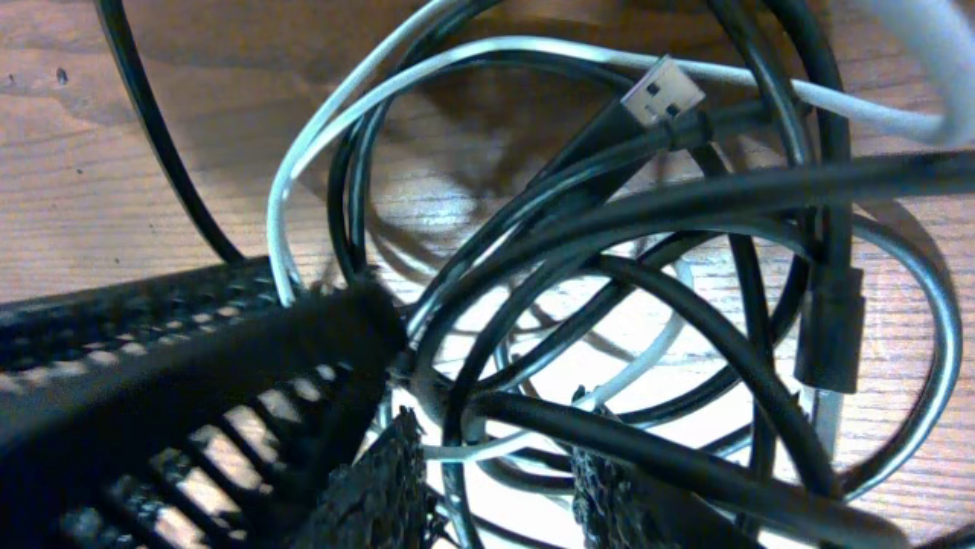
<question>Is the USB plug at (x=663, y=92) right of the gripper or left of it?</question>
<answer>Right</answer>
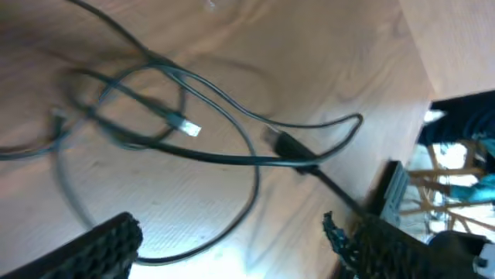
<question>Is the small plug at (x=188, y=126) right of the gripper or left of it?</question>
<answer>Left</answer>
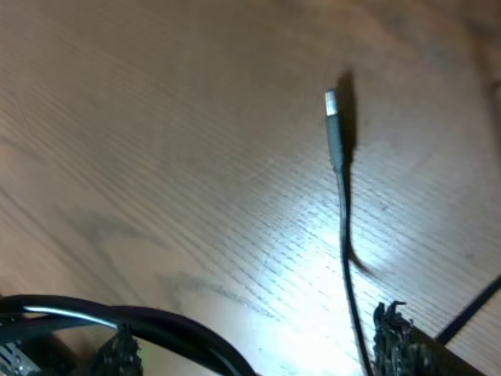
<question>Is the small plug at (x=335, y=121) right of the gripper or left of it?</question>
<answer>Right</answer>
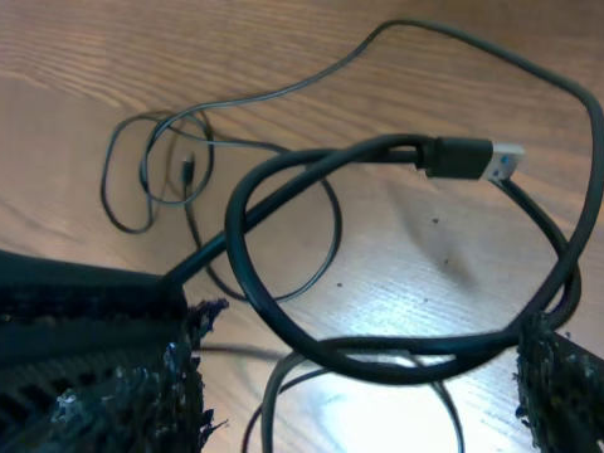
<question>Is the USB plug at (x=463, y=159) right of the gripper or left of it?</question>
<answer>Right</answer>
